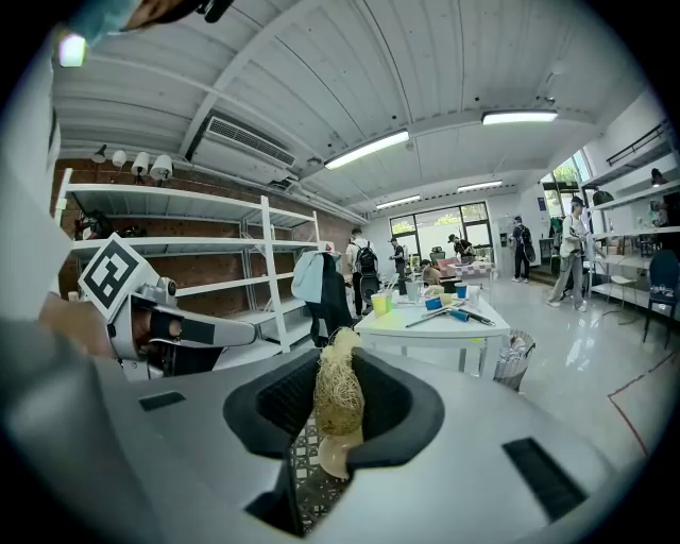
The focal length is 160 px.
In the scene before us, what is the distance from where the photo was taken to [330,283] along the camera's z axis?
111.4 centimetres

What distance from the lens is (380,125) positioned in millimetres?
1761

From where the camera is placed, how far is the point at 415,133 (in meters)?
1.641

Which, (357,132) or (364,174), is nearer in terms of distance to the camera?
(357,132)

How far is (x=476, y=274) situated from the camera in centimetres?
184.9

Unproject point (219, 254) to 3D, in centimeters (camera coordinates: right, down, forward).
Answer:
(-153.2, -18.1, 181.0)

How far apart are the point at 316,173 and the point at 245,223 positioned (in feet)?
4.873

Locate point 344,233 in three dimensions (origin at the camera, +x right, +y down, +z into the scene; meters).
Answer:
(0.234, -1.076, 4.808)

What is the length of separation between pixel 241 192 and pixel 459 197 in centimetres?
561.9

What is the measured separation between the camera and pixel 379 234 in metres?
5.218

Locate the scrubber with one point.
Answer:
[338,400]

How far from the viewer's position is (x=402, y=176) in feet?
10.687

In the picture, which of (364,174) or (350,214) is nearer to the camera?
(364,174)

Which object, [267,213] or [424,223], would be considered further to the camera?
[424,223]

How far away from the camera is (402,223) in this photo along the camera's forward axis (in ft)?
16.060

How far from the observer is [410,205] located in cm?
466.8

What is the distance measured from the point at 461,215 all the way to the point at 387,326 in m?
5.300

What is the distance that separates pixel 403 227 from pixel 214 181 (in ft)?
16.327
